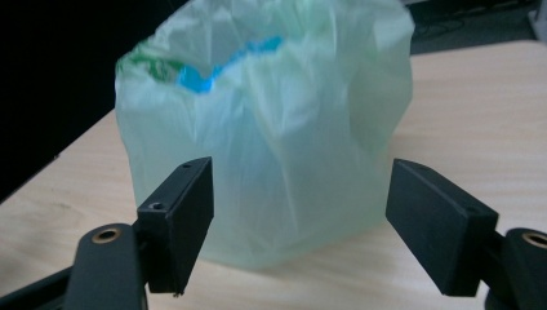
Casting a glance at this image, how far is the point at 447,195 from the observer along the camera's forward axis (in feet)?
0.238

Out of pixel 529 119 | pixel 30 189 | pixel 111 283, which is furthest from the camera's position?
pixel 30 189

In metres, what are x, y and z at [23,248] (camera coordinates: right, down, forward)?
(-0.336, 0.126, 0.375)

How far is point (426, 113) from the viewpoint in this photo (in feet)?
0.999

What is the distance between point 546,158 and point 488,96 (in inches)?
3.75

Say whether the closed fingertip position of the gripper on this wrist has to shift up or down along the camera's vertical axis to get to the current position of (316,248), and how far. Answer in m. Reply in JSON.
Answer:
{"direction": "down", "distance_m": 0.071}

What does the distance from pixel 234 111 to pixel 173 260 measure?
0.090 metres

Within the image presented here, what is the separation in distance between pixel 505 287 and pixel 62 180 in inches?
23.54

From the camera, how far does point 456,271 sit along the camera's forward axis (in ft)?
0.226

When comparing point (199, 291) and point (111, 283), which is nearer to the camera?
point (111, 283)

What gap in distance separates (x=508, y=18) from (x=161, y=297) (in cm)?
223.2

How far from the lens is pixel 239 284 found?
0.233 metres

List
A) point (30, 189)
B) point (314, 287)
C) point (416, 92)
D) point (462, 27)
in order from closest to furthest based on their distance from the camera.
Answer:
1. point (314, 287)
2. point (416, 92)
3. point (30, 189)
4. point (462, 27)

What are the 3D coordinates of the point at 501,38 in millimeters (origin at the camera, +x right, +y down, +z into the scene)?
(1249, -638, 1524)

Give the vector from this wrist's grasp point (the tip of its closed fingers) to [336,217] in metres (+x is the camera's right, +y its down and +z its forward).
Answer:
(0.038, 0.040, 0.096)

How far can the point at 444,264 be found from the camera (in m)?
0.072

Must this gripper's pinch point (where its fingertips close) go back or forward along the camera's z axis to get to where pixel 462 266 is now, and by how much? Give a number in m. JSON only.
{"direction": "back", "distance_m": 0.044}

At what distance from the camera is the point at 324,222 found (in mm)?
206

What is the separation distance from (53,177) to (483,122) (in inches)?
25.75

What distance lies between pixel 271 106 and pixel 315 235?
0.119 meters

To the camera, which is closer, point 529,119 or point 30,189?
point 529,119

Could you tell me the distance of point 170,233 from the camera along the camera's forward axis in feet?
0.212

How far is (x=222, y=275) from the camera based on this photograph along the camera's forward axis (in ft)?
0.802

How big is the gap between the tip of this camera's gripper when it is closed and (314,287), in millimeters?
137

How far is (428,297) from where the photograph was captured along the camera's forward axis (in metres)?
0.181

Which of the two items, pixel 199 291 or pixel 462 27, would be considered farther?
pixel 462 27

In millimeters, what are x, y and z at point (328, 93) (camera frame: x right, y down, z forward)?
(27, -30, 138)
